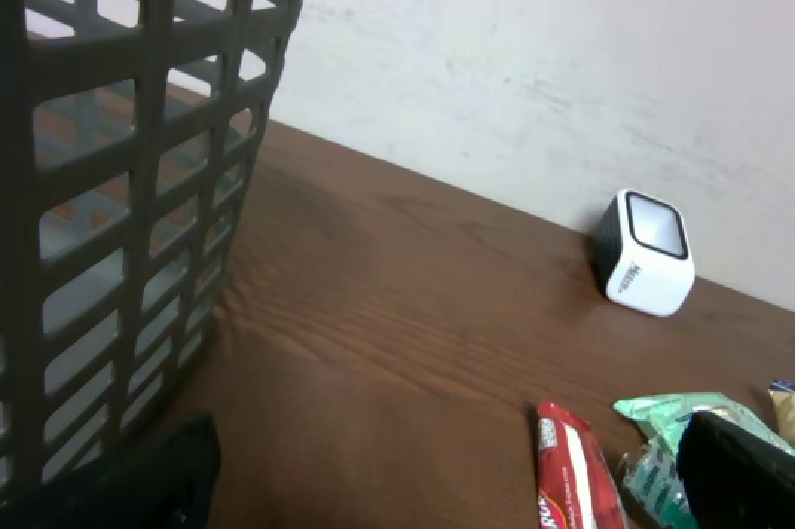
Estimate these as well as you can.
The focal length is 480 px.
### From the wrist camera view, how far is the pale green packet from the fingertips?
31.9 centimeters.

